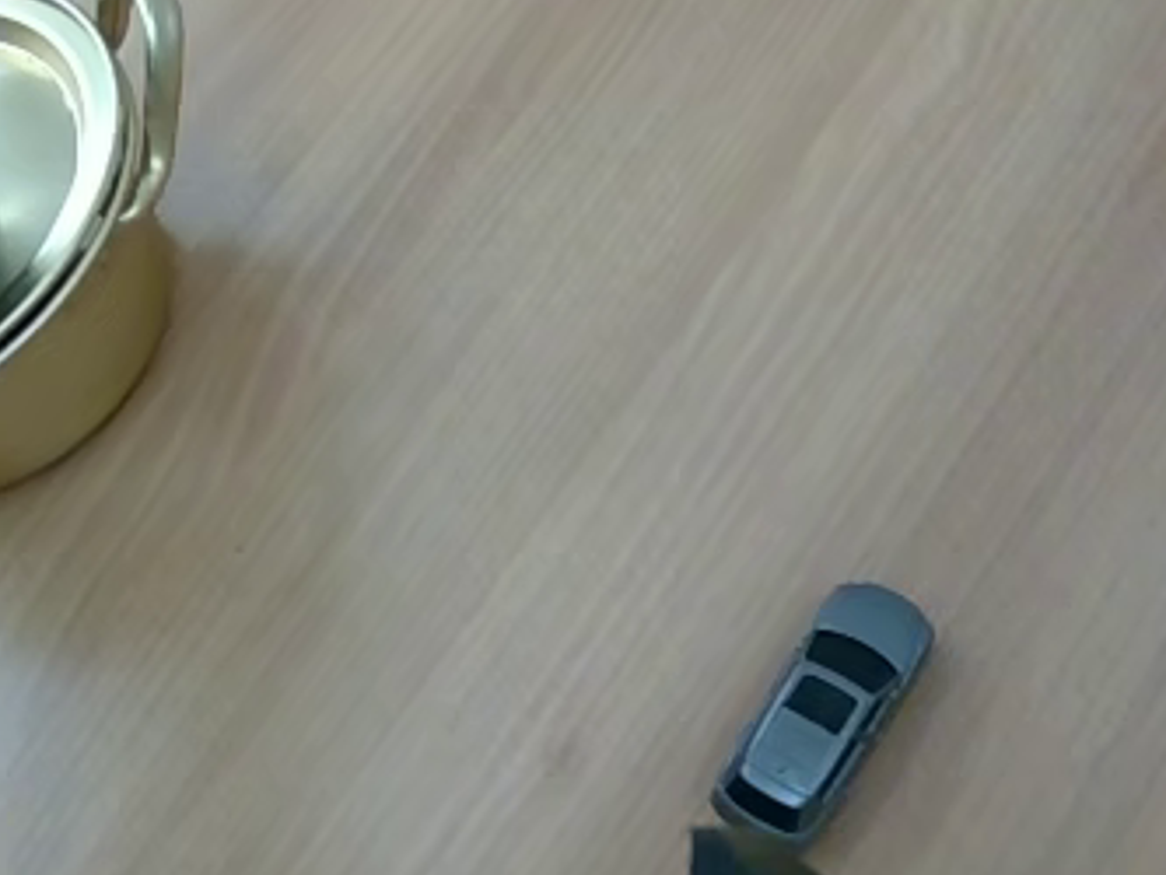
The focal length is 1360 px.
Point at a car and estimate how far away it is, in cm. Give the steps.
Location: (849, 680)
Endpoints: (778, 686), (872, 741)
Size in pixels = √((872 - 778)² + (741 - 686)²) = 109 px
Physical size ≈ 2.4 cm
Distance = focal length × physical size / size in pixels = 1360 × 2.4 / 109 = 29.9 cm
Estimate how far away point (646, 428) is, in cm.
37.5
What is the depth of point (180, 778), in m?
0.36
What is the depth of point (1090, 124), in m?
0.38
